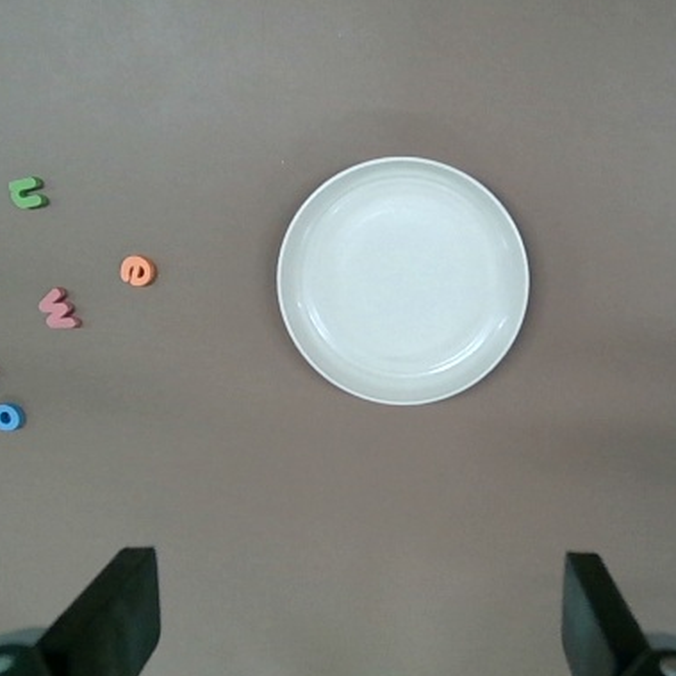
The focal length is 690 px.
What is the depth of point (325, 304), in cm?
57.0
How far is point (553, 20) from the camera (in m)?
0.518
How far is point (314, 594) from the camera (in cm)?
63.8
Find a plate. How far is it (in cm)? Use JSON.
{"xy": [402, 264], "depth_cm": 56.1}
